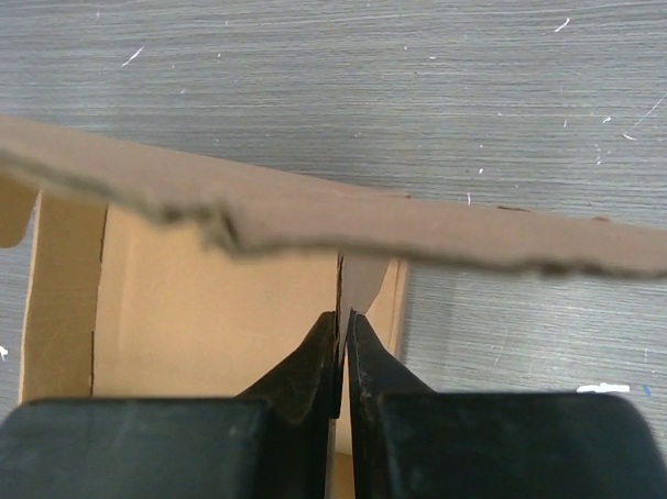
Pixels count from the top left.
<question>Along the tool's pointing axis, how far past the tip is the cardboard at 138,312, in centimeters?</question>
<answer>Still 11.3 cm.</answer>
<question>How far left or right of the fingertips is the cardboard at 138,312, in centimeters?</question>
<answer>About 16.6 cm left, I think.</answer>
